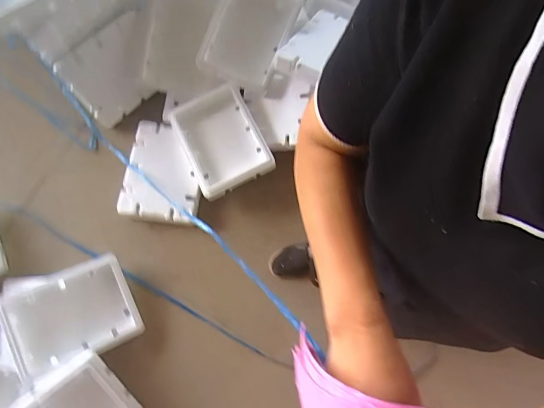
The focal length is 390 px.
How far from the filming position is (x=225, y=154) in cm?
134.4

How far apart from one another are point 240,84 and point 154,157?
0.403 meters

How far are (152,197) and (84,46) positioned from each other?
0.574 meters

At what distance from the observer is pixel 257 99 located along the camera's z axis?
4.607 feet

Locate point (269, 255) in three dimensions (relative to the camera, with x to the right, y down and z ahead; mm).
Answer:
(-8, 185, 1397)

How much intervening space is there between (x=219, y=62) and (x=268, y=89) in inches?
7.52

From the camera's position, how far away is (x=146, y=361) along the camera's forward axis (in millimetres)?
1214

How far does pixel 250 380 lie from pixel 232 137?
81.3cm

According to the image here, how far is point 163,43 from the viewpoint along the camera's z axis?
1.422 meters

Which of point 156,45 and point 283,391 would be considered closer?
point 283,391

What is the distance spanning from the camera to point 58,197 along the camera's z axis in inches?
51.06

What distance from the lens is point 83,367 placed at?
1120 mm

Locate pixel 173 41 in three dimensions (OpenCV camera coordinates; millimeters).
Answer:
(-362, -597, 1439)

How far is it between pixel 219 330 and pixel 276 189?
0.520 metres

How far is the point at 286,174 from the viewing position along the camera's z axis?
1401mm

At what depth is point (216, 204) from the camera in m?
1.356

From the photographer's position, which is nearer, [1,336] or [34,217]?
[1,336]

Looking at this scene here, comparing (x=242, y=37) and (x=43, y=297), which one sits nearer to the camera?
(x=43, y=297)

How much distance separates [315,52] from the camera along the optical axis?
1.297m

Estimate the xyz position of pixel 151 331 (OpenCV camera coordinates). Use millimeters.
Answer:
(-387, 409, 1250)

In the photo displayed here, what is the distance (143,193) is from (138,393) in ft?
2.068
